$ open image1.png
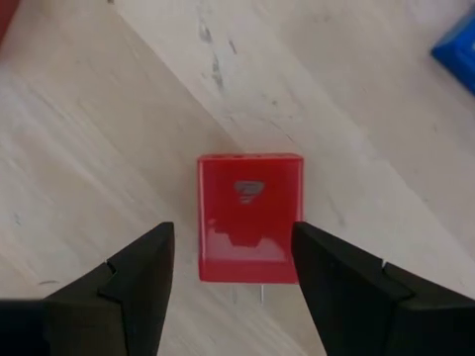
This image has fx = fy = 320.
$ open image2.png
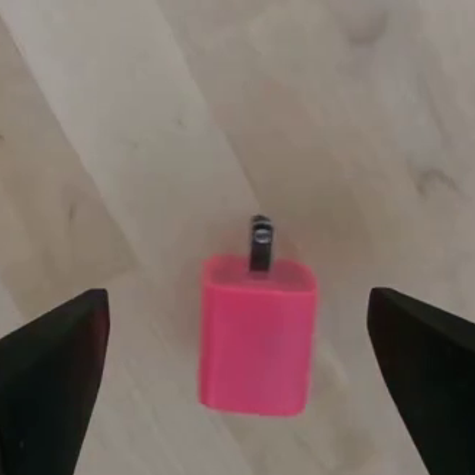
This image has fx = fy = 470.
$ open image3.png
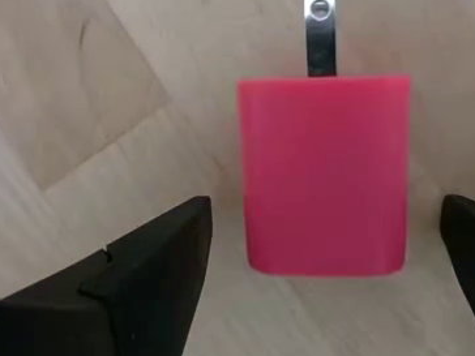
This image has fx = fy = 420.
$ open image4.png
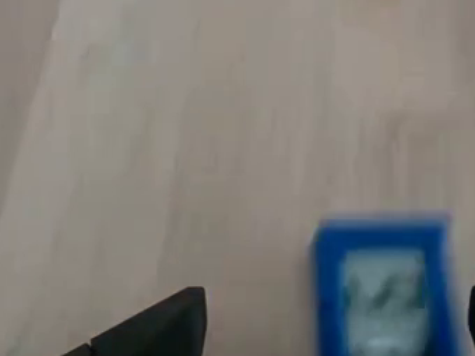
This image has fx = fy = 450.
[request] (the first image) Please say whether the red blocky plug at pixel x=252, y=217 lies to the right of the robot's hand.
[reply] yep
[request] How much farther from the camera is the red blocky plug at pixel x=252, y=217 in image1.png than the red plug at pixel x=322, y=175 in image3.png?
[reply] 62 mm
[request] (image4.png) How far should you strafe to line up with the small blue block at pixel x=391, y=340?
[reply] right 15 mm
